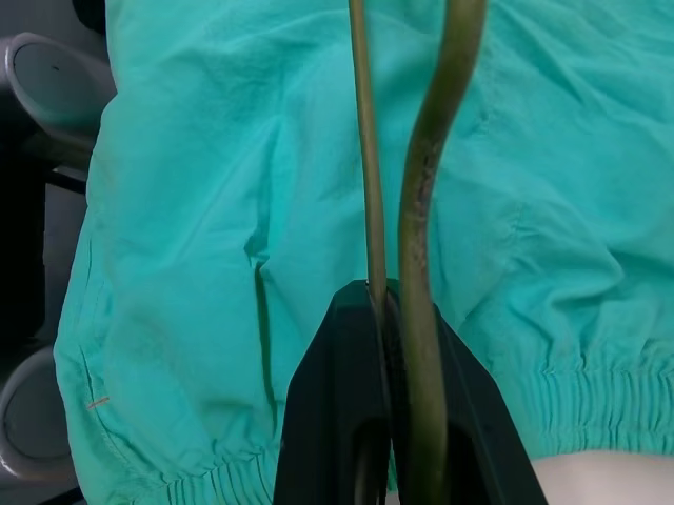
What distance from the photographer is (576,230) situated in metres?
0.140

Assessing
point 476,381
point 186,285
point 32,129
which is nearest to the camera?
point 476,381

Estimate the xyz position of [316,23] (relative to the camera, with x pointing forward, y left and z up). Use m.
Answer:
(0.153, 0.006, 0.085)

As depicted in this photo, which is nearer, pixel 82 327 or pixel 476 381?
pixel 476 381

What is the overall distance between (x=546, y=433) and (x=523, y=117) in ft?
0.361

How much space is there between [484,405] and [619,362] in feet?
0.328

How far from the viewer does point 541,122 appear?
15.4 cm

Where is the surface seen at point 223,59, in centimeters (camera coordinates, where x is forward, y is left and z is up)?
(15.2, 4.0, 7.1)

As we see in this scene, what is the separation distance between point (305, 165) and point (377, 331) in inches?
3.20

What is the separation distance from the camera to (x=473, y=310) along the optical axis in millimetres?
137

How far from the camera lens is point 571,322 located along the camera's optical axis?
138 millimetres

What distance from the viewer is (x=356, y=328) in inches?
2.81

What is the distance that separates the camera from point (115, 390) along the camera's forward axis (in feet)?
0.437

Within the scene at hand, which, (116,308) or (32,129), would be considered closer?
(116,308)

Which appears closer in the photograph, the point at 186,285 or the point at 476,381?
the point at 476,381

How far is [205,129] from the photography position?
148mm

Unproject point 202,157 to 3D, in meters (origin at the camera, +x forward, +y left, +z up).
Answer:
(0.146, 0.045, 0.034)

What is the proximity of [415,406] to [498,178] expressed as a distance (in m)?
0.106

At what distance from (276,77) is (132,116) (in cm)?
5.4

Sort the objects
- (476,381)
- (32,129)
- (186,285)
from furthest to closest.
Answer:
(32,129)
(186,285)
(476,381)

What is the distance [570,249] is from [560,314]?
0.072 feet

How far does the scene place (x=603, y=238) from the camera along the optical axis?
143 mm

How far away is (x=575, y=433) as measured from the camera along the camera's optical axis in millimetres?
132
